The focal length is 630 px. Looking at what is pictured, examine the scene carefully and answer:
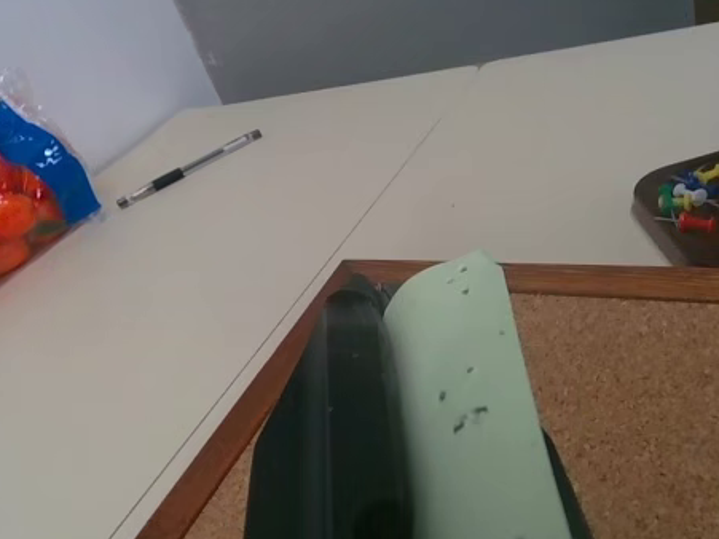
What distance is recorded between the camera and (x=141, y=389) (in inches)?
12.58

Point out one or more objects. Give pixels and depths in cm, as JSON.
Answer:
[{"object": "pale green note", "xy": [472, 437], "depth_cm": 6.6}]

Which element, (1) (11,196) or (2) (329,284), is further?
(1) (11,196)

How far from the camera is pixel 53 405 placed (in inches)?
13.10

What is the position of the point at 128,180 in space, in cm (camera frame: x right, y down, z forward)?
(-23.4, -9.0, 62.3)

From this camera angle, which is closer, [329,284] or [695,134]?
[329,284]

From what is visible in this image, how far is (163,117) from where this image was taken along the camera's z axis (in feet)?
2.512

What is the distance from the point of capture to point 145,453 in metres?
0.278

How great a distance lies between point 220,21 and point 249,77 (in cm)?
7.8

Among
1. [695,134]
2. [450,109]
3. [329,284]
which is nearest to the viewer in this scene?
[329,284]

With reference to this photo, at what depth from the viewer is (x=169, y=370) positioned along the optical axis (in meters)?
0.326

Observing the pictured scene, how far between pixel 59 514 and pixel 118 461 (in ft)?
0.102

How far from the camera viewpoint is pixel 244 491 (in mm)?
229

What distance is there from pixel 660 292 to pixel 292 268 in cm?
20.0

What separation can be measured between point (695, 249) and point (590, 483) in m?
0.119

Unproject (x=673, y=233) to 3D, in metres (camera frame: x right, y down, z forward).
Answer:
(0.132, -0.015, 0.271)

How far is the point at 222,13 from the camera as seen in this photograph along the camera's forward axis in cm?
76.0

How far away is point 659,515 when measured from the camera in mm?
176
